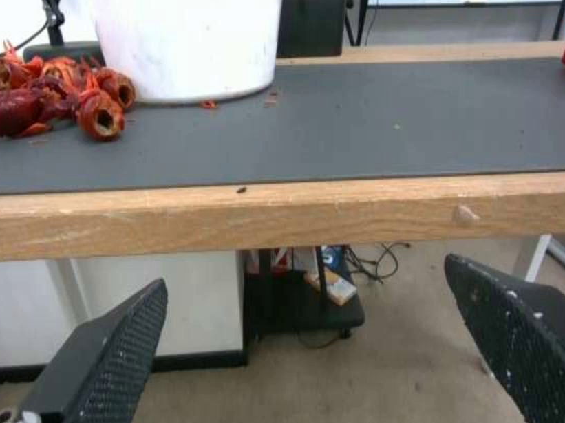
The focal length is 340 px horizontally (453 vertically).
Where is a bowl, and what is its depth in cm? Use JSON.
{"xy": [187, 47], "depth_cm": 30.9}
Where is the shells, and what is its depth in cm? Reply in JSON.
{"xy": [36, 101], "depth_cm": 27.0}
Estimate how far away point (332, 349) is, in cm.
118.3
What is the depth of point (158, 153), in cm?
23.1
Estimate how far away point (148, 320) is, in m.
0.105
